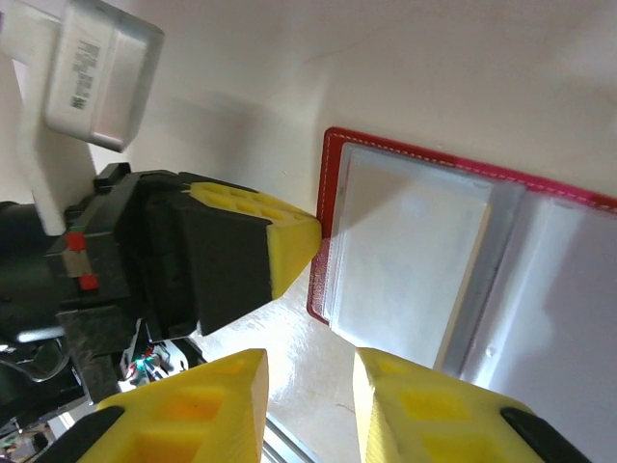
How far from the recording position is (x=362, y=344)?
181mm

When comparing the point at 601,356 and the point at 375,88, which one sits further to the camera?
the point at 375,88

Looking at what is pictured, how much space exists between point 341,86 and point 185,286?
0.344 feet

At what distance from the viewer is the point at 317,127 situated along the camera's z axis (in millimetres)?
174

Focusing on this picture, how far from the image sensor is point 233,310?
157 millimetres

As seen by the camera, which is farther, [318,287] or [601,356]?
[318,287]

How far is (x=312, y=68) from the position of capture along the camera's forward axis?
165 mm

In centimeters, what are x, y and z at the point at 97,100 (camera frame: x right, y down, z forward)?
(-6.8, -4.2, 12.2)

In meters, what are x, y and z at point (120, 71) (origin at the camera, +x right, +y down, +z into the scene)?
(-0.059, -0.051, 0.120)

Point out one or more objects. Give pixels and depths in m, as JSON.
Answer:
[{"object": "card holder", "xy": [329, 193], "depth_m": 0.175}]

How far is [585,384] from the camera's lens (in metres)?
0.13

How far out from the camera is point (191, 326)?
0.16 meters

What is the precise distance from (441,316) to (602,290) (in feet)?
0.17

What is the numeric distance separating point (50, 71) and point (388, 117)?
117mm

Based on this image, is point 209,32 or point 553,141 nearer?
point 553,141

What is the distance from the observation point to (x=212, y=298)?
0.499 ft

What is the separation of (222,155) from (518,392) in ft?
0.62

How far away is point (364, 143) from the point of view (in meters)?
0.16
